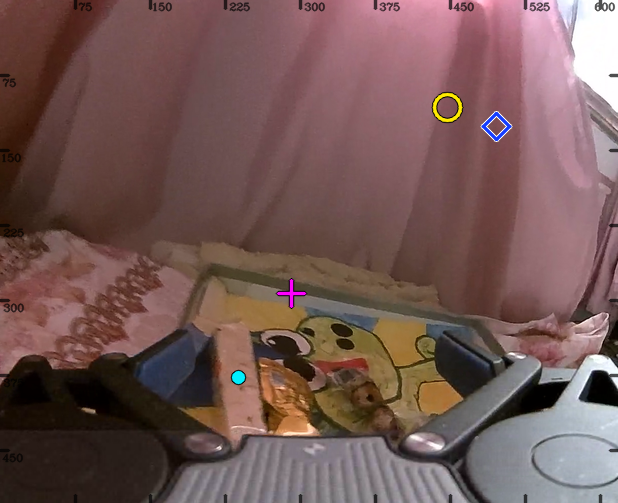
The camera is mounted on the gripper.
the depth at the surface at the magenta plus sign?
approximately 42.4 centimeters
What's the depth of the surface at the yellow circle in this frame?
approximately 53.8 centimeters
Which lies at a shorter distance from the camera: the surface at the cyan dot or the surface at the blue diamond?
the surface at the cyan dot
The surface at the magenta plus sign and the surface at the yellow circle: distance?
approximately 38.1 centimeters
